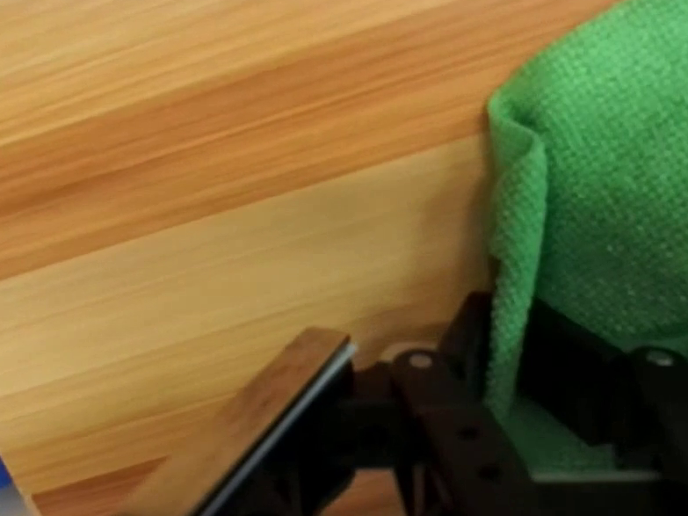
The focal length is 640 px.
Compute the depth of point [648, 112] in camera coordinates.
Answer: Looks like 135 millimeters.
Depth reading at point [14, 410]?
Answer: Point [14, 410] sits about 184 millimeters away.
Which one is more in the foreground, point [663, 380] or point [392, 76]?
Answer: Should be point [663, 380].
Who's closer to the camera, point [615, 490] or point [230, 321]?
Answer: Looks like point [615, 490].
